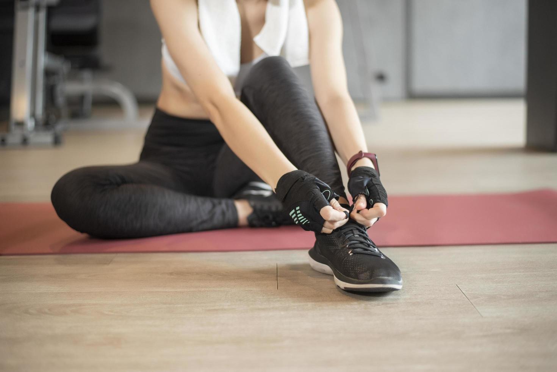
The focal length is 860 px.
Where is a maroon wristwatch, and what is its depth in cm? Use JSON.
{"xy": [361, 156], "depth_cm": 170.5}
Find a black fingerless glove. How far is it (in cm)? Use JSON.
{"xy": [304, 198], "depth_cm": 154.3}
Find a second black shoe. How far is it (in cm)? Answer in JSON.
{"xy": [354, 260], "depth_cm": 156.1}
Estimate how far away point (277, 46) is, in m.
1.98
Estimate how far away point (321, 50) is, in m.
1.94
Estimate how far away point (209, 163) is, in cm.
210.3
